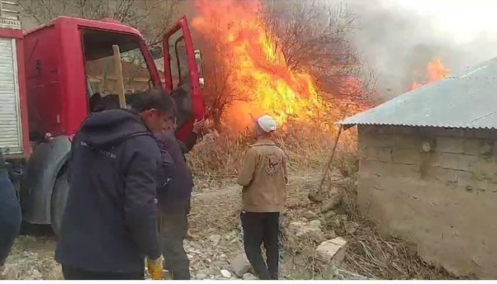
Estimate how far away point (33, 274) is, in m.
4.23
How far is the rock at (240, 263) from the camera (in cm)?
480.9
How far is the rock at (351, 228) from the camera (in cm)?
634.0
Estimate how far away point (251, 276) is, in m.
4.67
